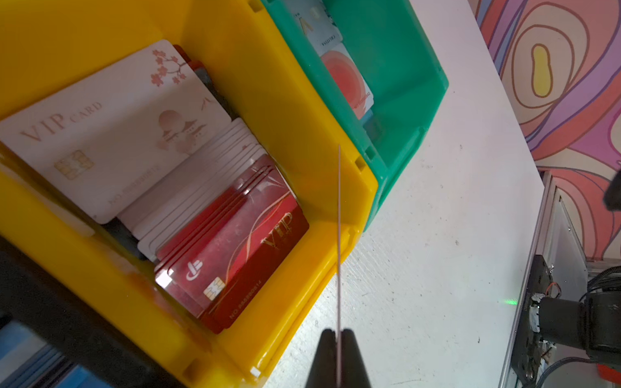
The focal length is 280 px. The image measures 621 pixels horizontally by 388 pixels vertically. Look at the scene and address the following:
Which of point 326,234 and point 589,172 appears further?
point 589,172

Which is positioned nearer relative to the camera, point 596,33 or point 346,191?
point 346,191

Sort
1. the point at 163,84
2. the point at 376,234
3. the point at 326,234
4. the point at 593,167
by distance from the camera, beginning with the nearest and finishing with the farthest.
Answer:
the point at 163,84 → the point at 326,234 → the point at 376,234 → the point at 593,167

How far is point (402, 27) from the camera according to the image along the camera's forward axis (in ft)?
0.669

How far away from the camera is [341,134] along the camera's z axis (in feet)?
0.486

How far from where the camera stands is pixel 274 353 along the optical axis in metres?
0.154

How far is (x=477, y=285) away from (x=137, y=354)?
15.17 inches

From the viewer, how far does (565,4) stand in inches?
15.46

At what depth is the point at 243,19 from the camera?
0.434 feet

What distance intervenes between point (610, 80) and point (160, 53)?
2.094 ft

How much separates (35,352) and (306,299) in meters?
0.119

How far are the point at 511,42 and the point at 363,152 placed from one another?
1.685 ft

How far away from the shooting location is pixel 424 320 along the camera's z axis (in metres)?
0.287

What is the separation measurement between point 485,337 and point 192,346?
15.43 inches

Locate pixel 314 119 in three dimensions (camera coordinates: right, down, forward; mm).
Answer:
(3, -37, 145)

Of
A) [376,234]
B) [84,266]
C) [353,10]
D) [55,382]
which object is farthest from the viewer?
[376,234]

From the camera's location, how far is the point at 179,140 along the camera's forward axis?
6.38 inches

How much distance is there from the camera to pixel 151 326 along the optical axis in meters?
0.096

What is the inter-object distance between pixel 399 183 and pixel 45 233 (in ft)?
0.872

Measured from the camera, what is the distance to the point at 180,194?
0.527 ft

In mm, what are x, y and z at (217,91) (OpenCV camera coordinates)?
(-58, -61, 182)

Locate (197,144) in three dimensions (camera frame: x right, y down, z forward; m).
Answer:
(-0.065, -0.027, 0.167)

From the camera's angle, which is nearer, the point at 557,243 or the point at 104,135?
the point at 104,135
